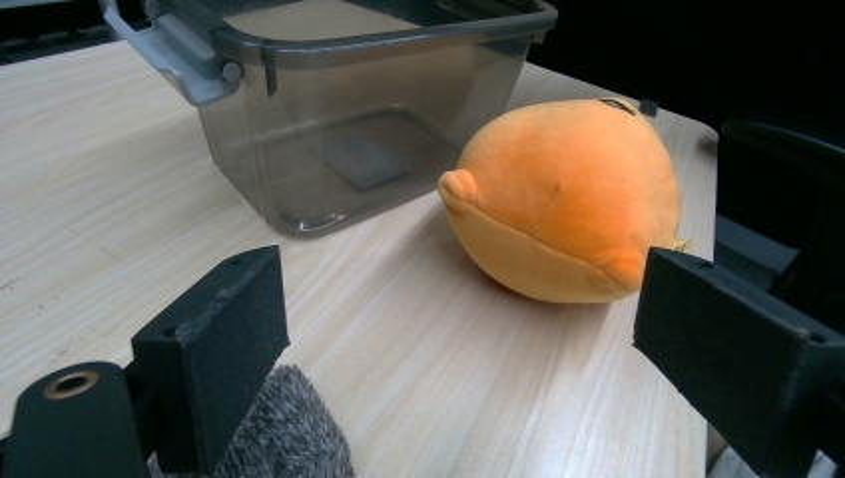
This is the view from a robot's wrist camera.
Query: Suppose someone rolled the toy directly at the latch. Would it head toward the left or right of the photo?
Result: left
Query: If the arm picks up the toy and sets it down on the latch, is its sideways motion in the image leftward?
Result: yes
Query: Rotate this image 180 degrees: would the toy then appear higher than the latch?
Result: yes
